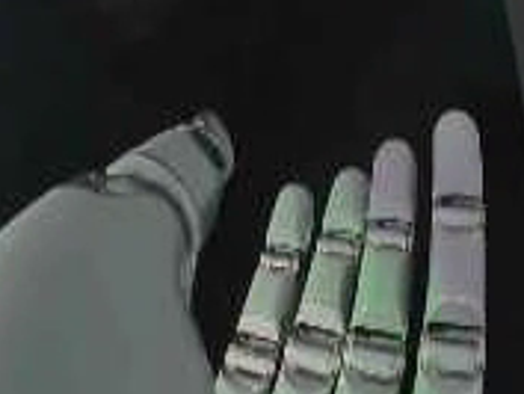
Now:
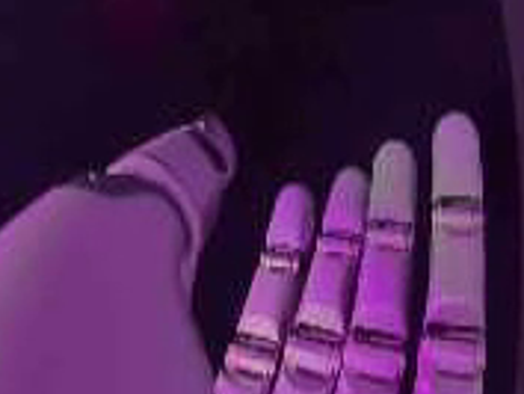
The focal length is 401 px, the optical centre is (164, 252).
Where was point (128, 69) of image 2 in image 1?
[139, 104]
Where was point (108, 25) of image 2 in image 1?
[117, 59]
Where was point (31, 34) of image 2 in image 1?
[39, 67]
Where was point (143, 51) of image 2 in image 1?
[153, 86]
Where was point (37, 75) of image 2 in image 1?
[46, 109]
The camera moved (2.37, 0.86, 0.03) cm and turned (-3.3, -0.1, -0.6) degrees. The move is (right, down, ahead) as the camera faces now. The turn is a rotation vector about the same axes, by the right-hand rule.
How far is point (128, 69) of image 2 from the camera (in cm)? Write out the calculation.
Match in image 1: (139, 104)
Lens distortion: too large to triangulate
Estimated depth ~ 71.1 cm
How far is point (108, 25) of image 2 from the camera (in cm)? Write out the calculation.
Match in image 1: (117, 59)
Lens distortion: too large to triangulate
Estimated depth ~ 75.6 cm
